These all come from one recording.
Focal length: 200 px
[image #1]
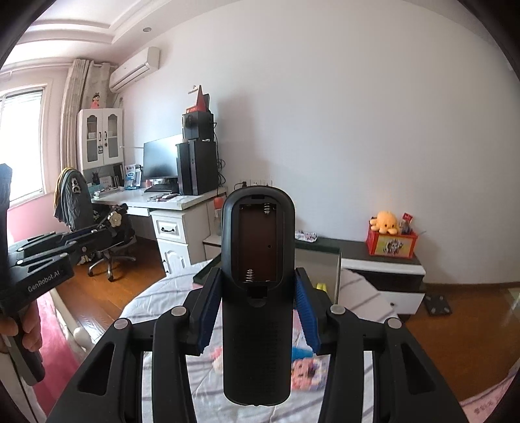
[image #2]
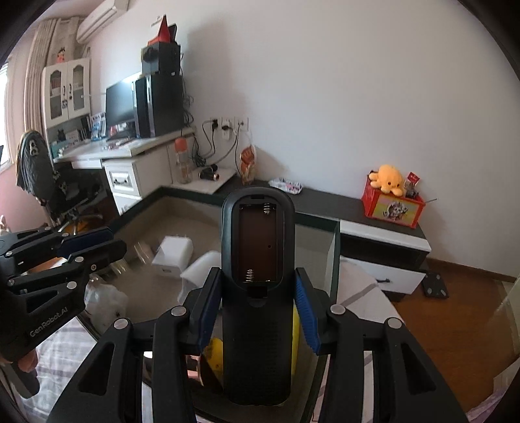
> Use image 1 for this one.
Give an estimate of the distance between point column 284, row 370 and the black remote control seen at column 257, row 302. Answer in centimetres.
approx 4 centimeters
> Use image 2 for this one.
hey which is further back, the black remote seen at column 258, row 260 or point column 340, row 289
Point column 340, row 289 is farther.
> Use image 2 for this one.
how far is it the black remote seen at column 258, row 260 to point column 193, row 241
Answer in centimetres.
The distance is about 19 centimeters.
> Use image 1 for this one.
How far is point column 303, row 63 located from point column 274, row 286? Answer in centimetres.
They're about 155 centimeters apart.
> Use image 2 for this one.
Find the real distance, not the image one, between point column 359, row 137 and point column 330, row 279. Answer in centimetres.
They're about 102 centimeters apart.
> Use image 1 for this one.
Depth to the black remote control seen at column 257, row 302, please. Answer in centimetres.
The camera is 10 centimeters from the black remote control seen at column 257, row 302.
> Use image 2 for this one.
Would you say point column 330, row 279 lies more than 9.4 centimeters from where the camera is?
Yes
